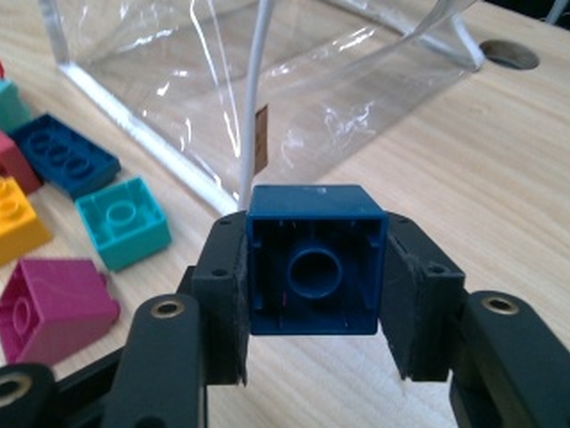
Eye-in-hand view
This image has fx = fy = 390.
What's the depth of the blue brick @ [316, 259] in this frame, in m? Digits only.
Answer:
0.096
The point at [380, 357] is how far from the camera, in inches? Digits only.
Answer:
6.4
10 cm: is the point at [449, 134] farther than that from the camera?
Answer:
Yes
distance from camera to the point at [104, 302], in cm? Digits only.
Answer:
15.5
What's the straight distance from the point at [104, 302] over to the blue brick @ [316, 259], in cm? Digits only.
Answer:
10.3
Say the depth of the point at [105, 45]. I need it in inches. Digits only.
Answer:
11.8
